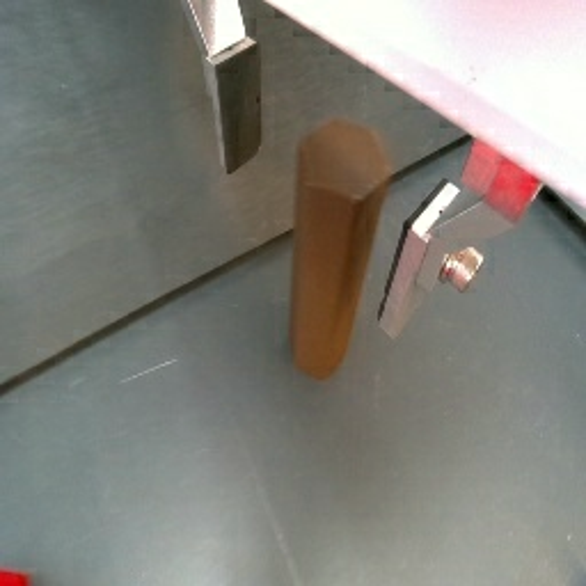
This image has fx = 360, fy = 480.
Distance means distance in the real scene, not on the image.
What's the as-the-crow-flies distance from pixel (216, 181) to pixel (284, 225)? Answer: Around 0.047 m
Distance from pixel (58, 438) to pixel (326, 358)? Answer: Around 0.137 m
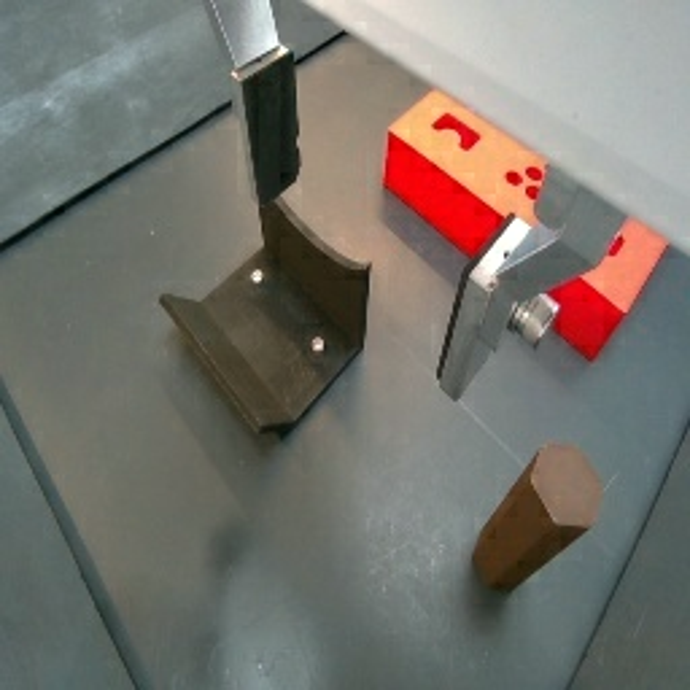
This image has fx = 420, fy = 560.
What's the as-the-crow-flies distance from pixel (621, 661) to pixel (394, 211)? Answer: Around 0.310 m
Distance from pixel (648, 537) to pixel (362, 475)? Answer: Around 0.186 m
